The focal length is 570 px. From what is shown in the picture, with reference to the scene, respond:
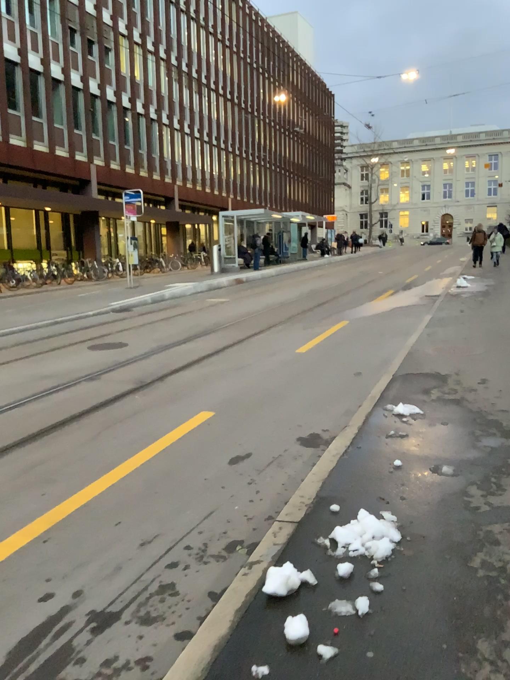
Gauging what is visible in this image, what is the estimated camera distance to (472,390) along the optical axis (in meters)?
4.97

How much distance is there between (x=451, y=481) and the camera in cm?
343

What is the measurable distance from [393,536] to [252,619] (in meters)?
0.89

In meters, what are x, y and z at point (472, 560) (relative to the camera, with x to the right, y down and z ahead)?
(1.00, 1.04, 2.59)

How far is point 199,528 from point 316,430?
69.7 inches

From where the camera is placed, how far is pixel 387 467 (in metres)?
3.71

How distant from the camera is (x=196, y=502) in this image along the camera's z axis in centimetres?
360

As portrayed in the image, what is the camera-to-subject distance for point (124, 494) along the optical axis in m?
3.76

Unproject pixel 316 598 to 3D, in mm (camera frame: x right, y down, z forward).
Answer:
(264, 1124, 2400)

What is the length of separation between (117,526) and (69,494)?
63cm

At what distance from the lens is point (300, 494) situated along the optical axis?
11.5 feet

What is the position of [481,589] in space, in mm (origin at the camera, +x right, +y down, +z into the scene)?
(957, 1085, 2389)

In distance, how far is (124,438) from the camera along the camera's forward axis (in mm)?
4844

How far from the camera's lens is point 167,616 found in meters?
2.52

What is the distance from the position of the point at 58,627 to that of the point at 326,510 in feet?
4.87

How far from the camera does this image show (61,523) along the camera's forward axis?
11.1 ft
